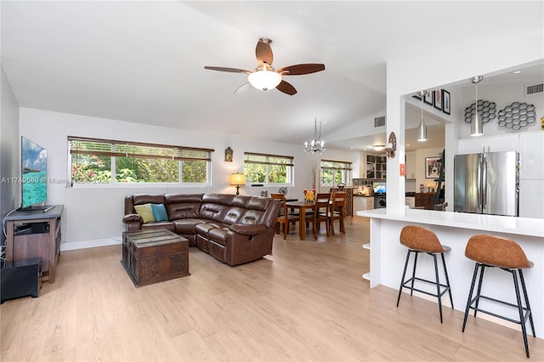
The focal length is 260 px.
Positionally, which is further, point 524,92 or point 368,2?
point 524,92

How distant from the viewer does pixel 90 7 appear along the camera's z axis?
99.7 inches

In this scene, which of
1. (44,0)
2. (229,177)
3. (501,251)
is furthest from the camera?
(229,177)

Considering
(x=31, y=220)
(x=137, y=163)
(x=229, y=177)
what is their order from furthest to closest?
(x=229, y=177) > (x=137, y=163) > (x=31, y=220)

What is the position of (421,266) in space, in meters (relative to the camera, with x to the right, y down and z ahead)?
(1.64, 0.94, 2.84)

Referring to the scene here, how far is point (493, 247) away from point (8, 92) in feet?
18.7

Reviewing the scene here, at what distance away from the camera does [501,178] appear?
4.25 m

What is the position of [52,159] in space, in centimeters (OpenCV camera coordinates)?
(-379, -37, 447)

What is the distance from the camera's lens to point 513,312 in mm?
2225

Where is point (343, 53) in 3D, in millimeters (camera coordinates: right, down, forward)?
(926, -1639, 3344)

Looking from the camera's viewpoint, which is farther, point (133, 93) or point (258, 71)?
point (133, 93)

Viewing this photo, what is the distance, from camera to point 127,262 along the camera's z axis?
3633 mm

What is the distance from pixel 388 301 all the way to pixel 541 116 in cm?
435

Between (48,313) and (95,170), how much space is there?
3.18m

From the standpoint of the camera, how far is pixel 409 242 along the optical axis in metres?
2.56

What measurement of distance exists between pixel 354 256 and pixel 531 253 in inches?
92.7

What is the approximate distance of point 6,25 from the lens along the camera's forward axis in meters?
2.62

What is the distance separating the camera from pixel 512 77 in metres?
4.18

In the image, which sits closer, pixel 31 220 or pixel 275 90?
pixel 31 220

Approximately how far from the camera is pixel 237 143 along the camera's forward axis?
6809 mm

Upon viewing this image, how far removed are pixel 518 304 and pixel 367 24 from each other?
276cm

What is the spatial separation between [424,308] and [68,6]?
14.9ft

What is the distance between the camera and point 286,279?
326 cm
